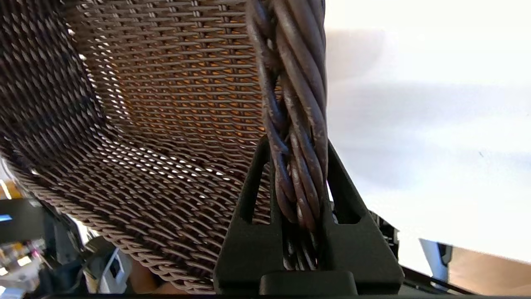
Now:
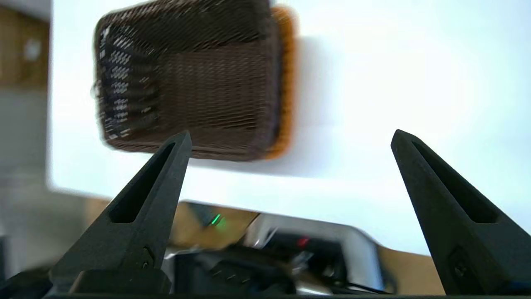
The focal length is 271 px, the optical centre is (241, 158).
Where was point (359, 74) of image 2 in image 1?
[369, 12]
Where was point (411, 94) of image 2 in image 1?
[444, 32]
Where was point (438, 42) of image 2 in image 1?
out of view
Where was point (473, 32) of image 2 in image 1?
out of view
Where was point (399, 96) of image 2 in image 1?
[426, 38]
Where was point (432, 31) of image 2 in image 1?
out of view
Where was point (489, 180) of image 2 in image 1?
out of view
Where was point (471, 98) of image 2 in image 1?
out of view
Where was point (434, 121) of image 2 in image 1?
[477, 67]
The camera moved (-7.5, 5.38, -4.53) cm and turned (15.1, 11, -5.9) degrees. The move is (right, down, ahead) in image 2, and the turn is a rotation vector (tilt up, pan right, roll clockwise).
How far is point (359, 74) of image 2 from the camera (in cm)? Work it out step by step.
Same point in image 1: (369, 12)
Lens distortion: too large to triangulate
Depth by eye ~ 35.8 cm
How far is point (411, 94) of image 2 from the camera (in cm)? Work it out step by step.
Same point in image 1: (444, 32)
Lens distortion: too large to triangulate
Depth by eye ~ 34.0 cm
